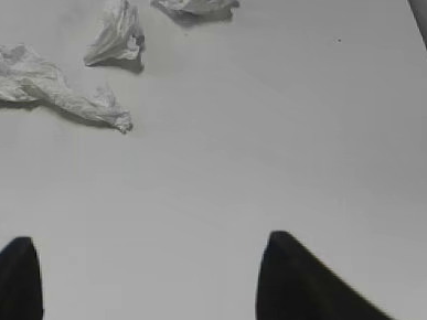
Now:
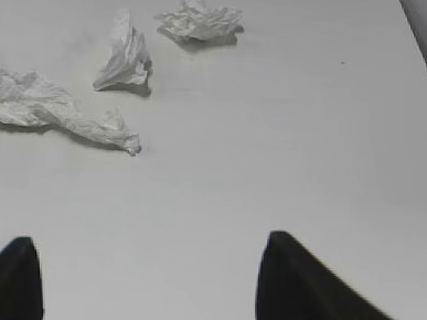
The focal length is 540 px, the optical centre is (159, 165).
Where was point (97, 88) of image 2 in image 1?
[88, 63]
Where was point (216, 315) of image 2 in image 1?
[207, 296]
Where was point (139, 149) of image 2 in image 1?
[130, 127]
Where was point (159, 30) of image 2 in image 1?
[152, 3]
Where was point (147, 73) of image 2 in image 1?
[139, 48]
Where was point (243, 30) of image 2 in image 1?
[239, 5]
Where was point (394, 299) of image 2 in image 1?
[385, 282]
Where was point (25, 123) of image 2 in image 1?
[13, 98]
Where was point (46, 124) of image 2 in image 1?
[35, 99]
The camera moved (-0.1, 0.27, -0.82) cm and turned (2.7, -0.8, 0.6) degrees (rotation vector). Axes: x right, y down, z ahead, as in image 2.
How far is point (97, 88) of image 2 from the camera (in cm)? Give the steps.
Same point in image 1: (88, 63)
Lens distortion: small
Without the rotation = (88, 63) rotated by (-2.7, 0.8, -0.6) degrees = (95, 90)
Disparity in x = 95 − 97 = -2 px, too small to triangulate
Depth ≈ 45.2 cm
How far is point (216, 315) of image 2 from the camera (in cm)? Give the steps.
Same point in image 1: (207, 296)
Lens distortion: small
Without the rotation = (207, 296) rotated by (-2.7, 0.8, -0.6) degrees = (217, 323)
Disparity in y = 323 − 315 = 8 px, too small to triangulate
Depth ≈ 33.6 cm
